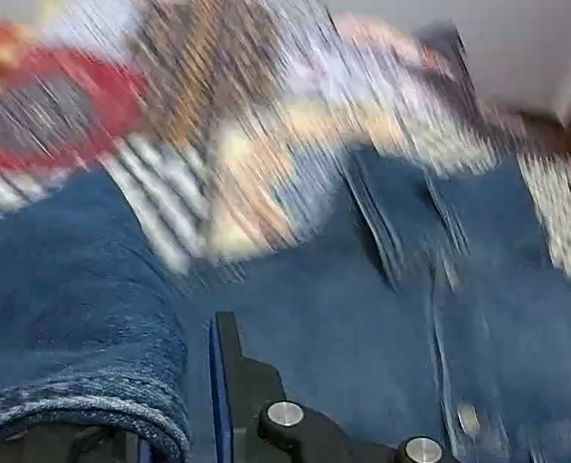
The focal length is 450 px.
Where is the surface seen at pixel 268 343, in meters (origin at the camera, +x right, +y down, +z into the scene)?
(-0.008, 0.066, 0.261)

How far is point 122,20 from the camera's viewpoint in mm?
499

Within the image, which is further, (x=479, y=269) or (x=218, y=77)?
(x=218, y=77)

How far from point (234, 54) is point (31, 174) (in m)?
0.29

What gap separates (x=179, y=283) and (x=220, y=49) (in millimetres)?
329

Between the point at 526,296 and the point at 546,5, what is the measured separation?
6.337 feet

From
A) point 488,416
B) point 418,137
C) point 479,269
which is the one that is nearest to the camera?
point 488,416

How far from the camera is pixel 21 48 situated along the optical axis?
42.0cm

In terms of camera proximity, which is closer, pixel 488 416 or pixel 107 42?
pixel 488 416

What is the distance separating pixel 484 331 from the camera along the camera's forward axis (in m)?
0.29

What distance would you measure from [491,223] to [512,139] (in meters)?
0.28

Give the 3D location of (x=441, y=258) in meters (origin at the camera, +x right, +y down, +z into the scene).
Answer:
(0.112, 0.020, 0.305)

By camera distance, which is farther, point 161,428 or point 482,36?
point 482,36

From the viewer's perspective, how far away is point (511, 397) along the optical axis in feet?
0.85

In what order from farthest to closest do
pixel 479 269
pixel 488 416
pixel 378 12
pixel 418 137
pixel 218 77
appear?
pixel 378 12 → pixel 218 77 → pixel 418 137 → pixel 479 269 → pixel 488 416

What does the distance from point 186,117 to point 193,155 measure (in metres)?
0.11

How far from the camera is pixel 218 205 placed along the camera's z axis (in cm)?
34.1

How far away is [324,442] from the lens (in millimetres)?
75

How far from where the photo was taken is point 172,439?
7.6 centimetres

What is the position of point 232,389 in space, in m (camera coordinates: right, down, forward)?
(-0.010, 0.034, 0.091)

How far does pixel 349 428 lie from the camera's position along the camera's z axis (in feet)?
0.76

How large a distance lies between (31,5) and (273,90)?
1.12 metres

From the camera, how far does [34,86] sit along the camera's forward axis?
40.2cm
